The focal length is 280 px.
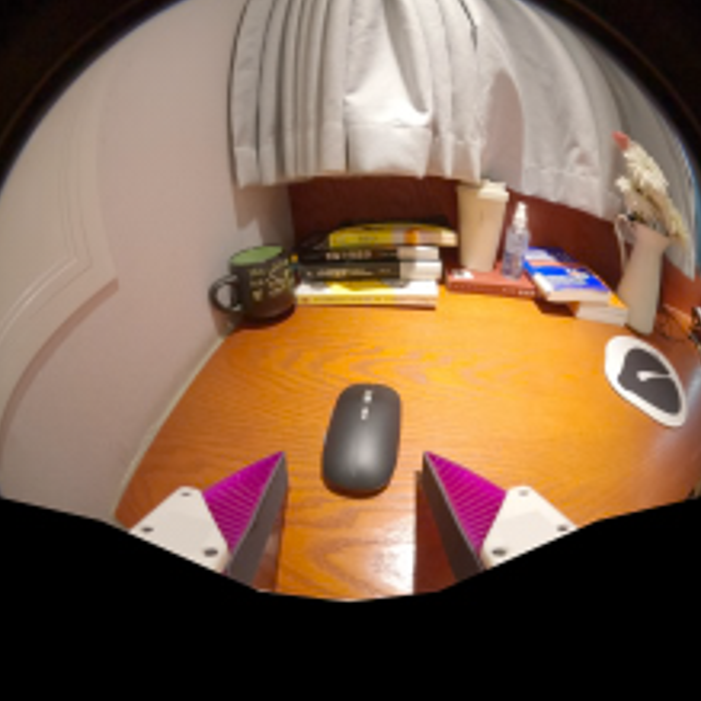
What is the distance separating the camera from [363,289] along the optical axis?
0.409 metres

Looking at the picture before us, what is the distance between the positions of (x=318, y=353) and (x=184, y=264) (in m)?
0.201

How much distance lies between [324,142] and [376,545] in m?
0.418

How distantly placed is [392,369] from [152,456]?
0.918ft

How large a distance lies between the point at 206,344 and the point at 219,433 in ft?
0.492

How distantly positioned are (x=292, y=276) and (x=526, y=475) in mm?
376

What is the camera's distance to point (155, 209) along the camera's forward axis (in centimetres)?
21.5

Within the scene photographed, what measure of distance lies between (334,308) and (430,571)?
362mm

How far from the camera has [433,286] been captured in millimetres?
396

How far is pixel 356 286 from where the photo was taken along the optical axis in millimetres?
417

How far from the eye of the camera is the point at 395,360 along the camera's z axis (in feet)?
1.032

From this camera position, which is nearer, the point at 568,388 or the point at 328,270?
the point at 568,388

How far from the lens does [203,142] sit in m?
0.249

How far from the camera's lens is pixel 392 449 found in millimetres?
205

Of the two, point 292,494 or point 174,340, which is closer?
point 292,494

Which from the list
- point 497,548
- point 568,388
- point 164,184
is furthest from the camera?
point 568,388

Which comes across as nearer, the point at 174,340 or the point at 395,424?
the point at 395,424

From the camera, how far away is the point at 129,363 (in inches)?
8.42

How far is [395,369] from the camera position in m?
0.302

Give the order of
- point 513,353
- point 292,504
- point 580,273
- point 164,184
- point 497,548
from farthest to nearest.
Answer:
point 580,273 → point 513,353 → point 164,184 → point 292,504 → point 497,548

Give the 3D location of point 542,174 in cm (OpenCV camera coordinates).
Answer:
(38.0, -34.6, 36.2)

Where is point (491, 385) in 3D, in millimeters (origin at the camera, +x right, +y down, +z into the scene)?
(149, 37, 269)

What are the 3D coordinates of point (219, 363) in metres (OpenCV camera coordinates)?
(-0.170, 0.017, 0.336)
